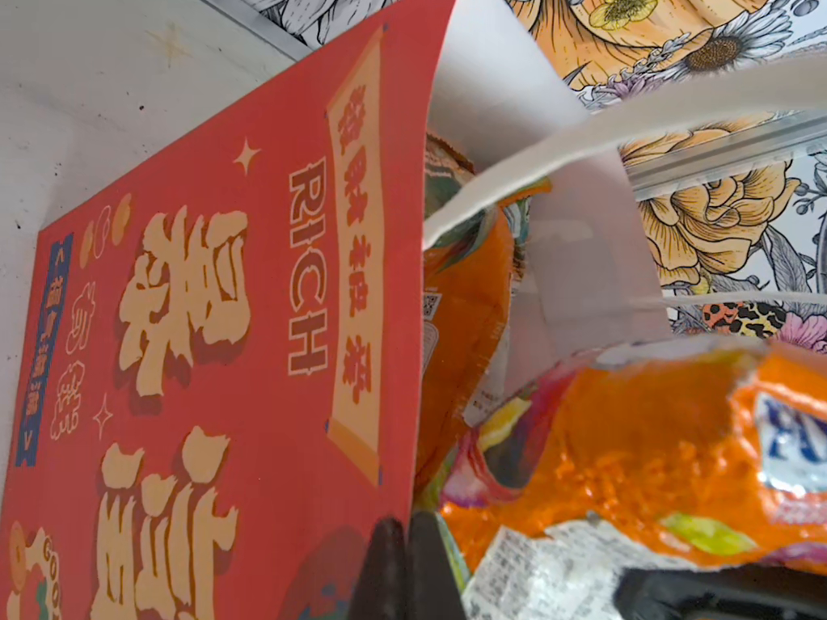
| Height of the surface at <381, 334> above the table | 25 cm |
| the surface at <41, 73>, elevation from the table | 0 cm |
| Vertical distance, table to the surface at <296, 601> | 22 cm |
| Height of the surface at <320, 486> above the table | 23 cm |
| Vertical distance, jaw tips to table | 25 cm |
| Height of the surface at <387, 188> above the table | 26 cm |
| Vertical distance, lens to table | 32 cm |
